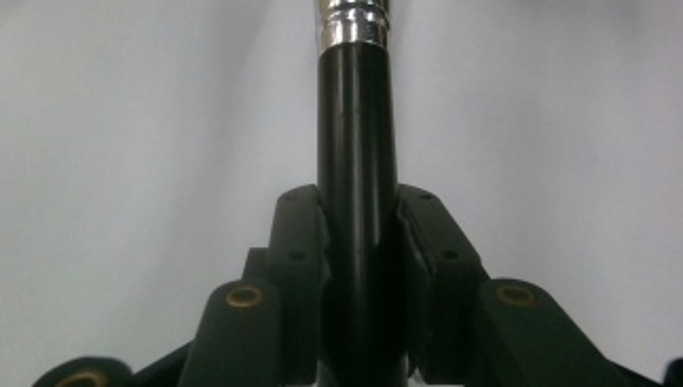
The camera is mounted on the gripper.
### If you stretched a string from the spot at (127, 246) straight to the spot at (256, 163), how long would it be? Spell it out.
Five centimetres

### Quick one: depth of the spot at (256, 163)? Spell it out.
Sixteen centimetres

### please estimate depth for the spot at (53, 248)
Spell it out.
Fourteen centimetres

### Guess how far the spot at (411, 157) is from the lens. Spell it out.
Seventeen centimetres

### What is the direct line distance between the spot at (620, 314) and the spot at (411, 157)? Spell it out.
Nine centimetres

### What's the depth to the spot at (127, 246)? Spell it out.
Fourteen centimetres

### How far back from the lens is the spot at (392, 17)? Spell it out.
Twenty centimetres

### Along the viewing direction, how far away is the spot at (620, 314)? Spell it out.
Sixteen centimetres

